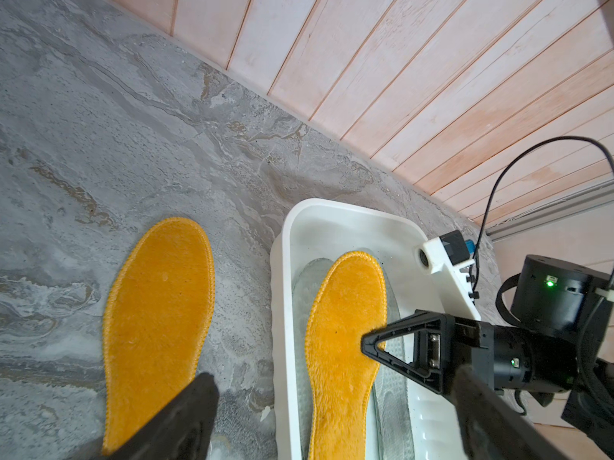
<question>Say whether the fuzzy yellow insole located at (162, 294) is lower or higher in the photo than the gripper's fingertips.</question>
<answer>higher</answer>
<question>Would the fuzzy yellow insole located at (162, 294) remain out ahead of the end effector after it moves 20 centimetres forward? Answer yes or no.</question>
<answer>no</answer>
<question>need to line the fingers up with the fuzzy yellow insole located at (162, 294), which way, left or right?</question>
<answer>left</answer>
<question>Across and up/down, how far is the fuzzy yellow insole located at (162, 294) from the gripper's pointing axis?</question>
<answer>left: 15.1 centimetres, then down: 5.6 centimetres</answer>
